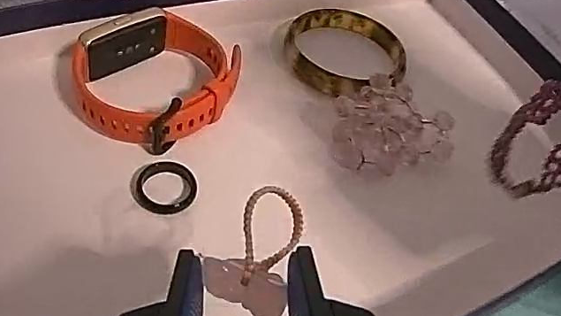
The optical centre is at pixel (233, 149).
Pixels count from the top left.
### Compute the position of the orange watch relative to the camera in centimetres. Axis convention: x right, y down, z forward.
-5.0, -3.7, 23.1

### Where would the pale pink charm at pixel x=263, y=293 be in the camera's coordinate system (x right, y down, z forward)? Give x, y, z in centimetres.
0.6, 4.1, 12.9

